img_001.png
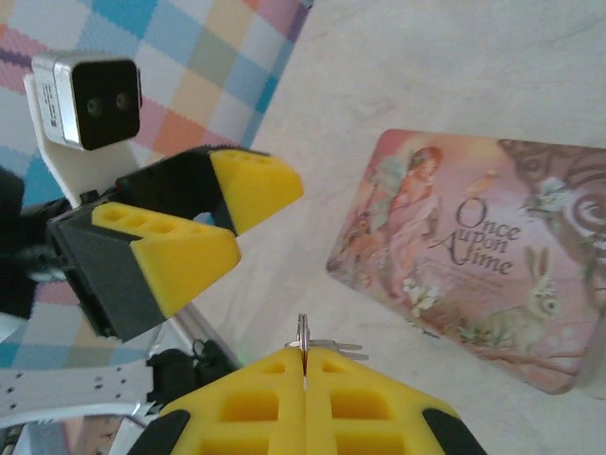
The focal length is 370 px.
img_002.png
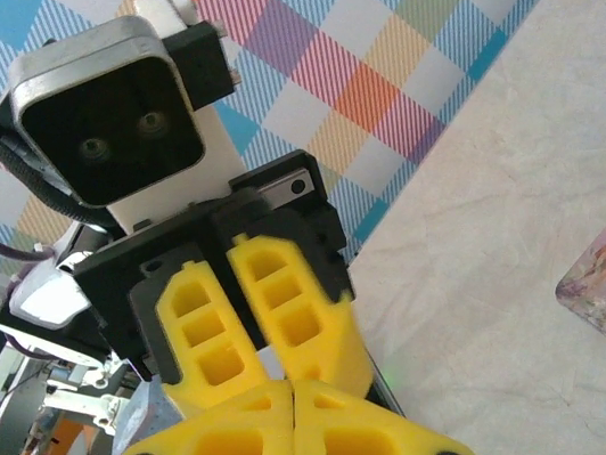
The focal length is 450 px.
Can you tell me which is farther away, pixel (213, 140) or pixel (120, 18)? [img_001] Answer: Pixel (213, 140)
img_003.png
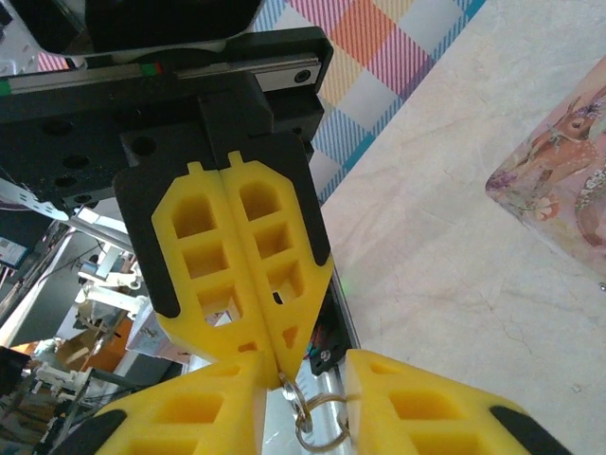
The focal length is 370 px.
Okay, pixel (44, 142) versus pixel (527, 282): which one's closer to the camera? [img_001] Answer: Pixel (44, 142)
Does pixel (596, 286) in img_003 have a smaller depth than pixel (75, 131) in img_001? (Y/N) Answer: N
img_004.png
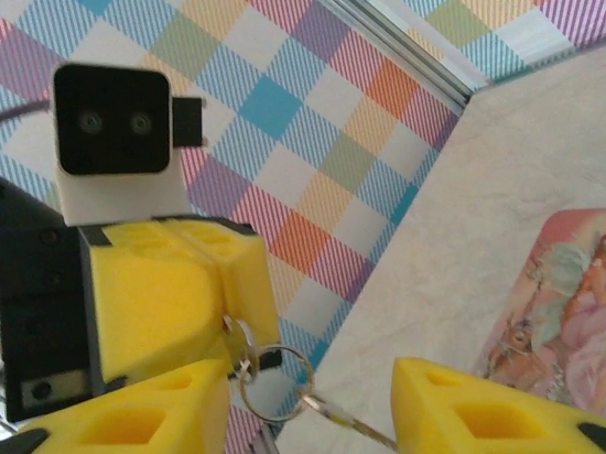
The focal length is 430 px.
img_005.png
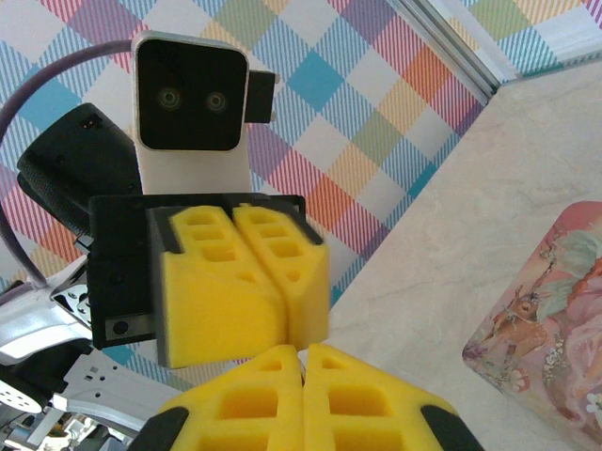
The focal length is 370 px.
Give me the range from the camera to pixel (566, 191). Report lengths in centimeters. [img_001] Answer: 27.6cm
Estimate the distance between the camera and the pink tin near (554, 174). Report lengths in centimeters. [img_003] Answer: 23.6cm
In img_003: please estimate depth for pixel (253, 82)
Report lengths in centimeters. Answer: 10.6cm
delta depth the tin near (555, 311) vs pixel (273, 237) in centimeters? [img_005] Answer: 14.9cm
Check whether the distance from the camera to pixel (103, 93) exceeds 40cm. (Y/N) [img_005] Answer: Y
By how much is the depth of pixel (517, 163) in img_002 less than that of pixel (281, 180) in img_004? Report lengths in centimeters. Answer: 19.7cm
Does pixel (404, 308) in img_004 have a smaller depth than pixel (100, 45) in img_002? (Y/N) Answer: N
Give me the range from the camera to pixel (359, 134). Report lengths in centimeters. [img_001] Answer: 56.7cm
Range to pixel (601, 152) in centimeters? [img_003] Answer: 21.7cm
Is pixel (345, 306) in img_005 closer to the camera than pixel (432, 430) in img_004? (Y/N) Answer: N
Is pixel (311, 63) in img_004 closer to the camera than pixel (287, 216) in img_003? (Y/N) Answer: N
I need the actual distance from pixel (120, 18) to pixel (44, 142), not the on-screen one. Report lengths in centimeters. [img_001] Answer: 58.7cm
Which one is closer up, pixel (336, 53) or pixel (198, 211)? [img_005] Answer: Pixel (198, 211)
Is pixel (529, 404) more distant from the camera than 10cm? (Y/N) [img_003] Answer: Y
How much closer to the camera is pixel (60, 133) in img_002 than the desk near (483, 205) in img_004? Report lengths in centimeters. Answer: 47.3cm
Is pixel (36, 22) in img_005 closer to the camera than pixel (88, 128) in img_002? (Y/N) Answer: N
